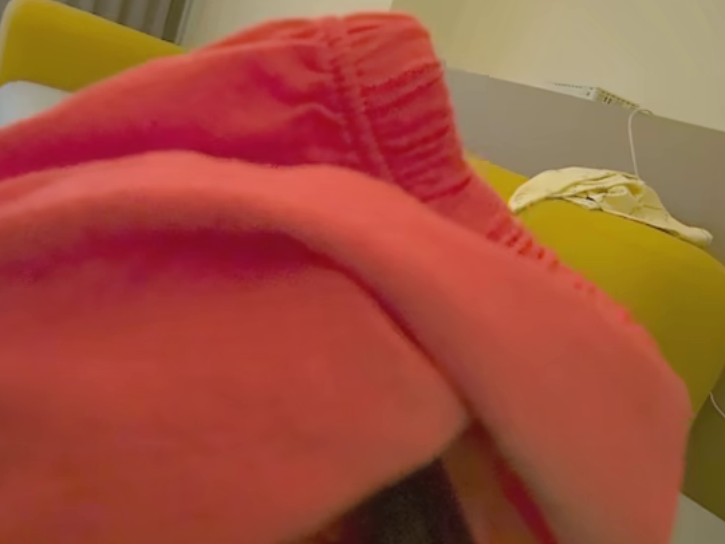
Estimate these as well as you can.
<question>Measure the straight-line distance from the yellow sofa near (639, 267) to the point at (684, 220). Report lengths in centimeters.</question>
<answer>Estimated: 28.0cm.</answer>
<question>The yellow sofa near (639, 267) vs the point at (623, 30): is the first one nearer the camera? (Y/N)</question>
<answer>Y</answer>
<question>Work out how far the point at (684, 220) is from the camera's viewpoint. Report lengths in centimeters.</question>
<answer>124.0cm from the camera.</answer>
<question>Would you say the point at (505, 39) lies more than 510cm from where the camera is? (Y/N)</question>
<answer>N</answer>
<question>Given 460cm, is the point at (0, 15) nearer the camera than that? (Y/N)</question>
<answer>Y</answer>
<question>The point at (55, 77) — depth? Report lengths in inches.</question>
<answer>Maybe 100.2in.</answer>
